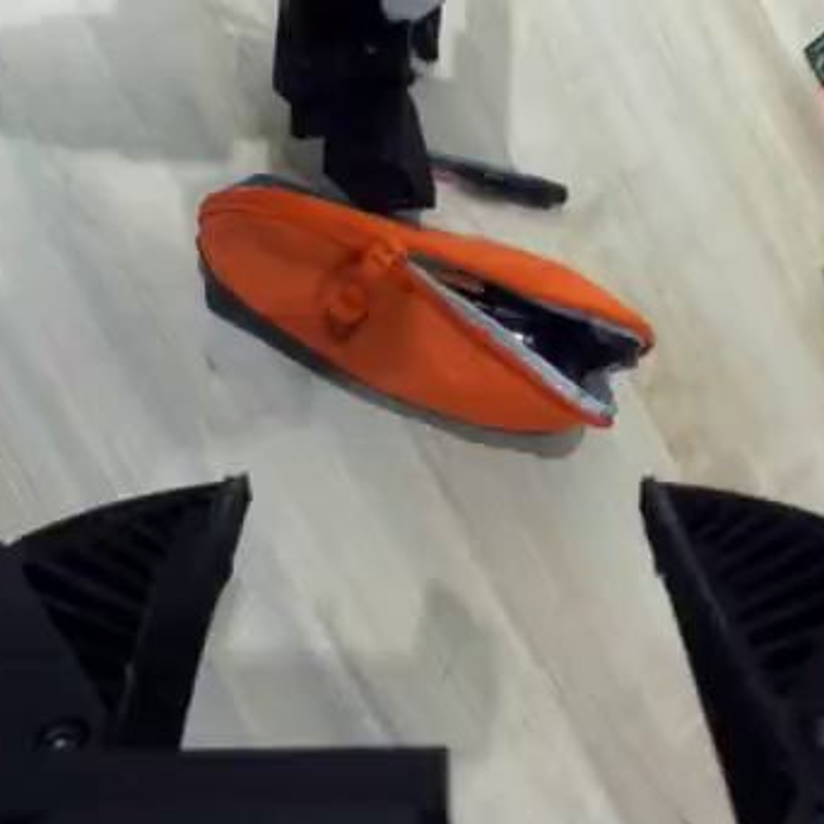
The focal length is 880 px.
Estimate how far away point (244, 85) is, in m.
0.480
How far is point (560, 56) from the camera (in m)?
0.543
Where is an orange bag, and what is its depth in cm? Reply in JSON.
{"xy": [456, 321], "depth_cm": 41.2}
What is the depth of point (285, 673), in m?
0.444
